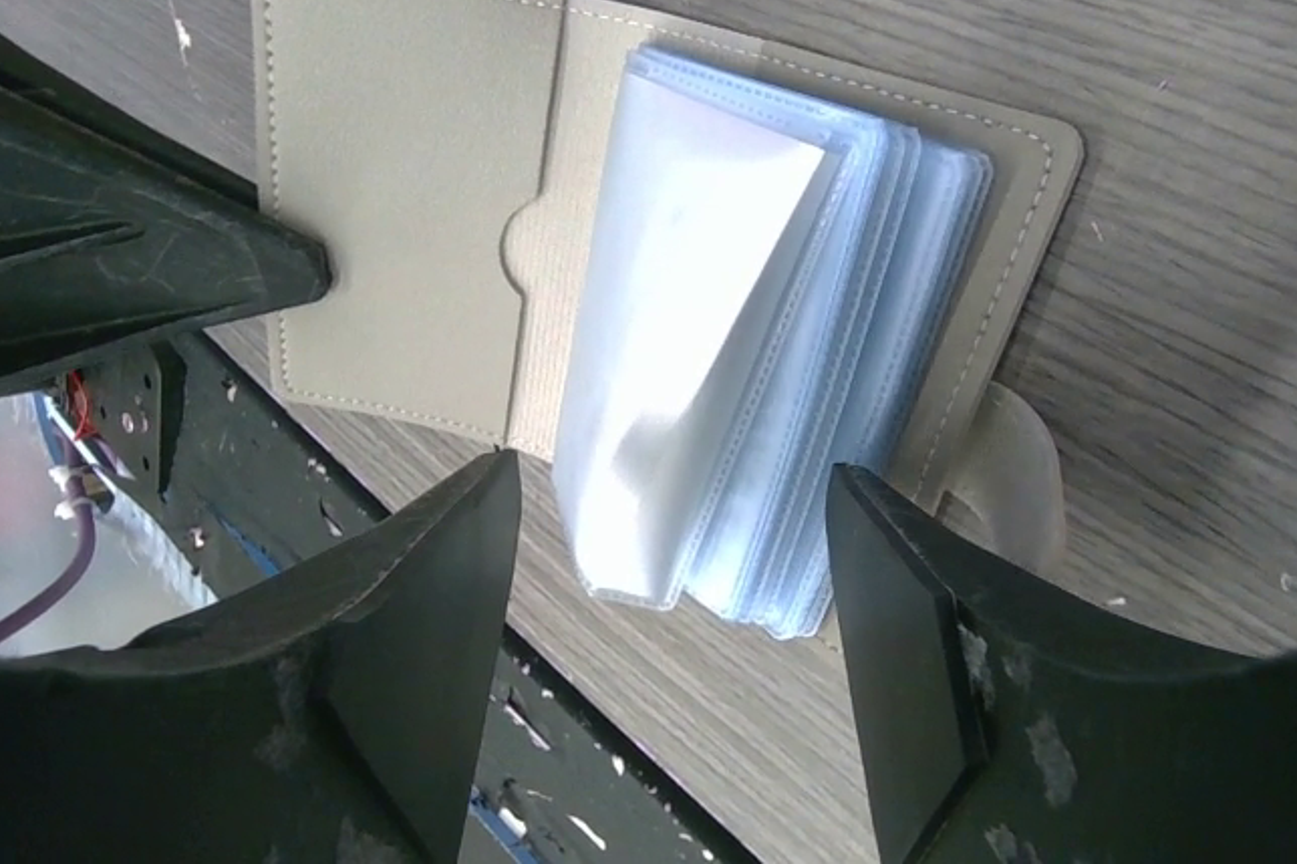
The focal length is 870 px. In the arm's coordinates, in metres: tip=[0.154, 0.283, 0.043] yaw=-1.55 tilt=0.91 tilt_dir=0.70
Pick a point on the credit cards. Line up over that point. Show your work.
Credit cards: at (770, 361)
Spot straight below the gripper: (688, 472)
Gap right in the image: about 0.012 m
Gap up in the image: about 0.021 m
Image right, in the arm's axes = (cos(yaw), sin(yaw)) = (cos(-1.55), sin(-1.55)) = (0.021, -1.000)
Image up, in the arm's axes = (-sin(yaw), cos(yaw)) = (1.000, 0.021)
Move = gap right * image right + gap up * image up = 0.012 * (0.021, -1.000) + 0.021 * (1.000, 0.021) = (0.021, -0.012) m
Target = tip + move = (0.154, 0.283) + (0.021, -0.012) = (0.175, 0.271) m
Distance to move = sqrt(0.021^2 + (-0.012)^2) = 0.024 m
Lined up before the move (within 0.02 m)? 0.024 >= 0.02, so no
